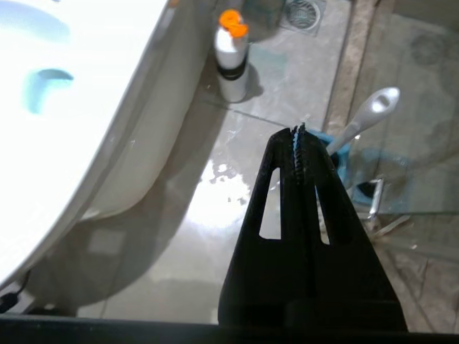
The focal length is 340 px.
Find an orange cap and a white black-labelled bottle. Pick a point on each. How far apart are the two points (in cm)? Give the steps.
Orange cap: at (232, 24), depth ≈ 51.9 cm
White black-labelled bottle: at (232, 45), depth ≈ 54.6 cm
Difference in the image plane ≈ 2.3 cm
Depth difference = 54.6 − 51.9 = 2.7 cm
Straight-line distance = √(difference in the image plane² + depth difference²) = √(2.3² + 2.7²) = 3.5 cm
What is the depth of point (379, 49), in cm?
77.0
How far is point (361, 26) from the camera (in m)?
0.777
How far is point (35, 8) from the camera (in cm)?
43.3
